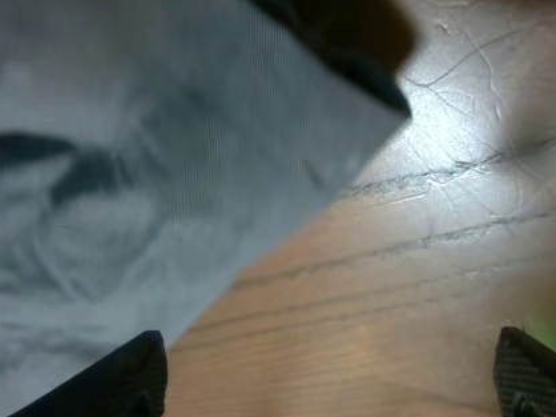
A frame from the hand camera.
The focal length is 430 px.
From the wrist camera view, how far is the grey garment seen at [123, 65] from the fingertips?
It measures 9.1 cm.

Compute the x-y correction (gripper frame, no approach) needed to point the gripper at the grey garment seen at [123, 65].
It's 5.4 cm to the left and 5.8 cm up in the gripper's frame.

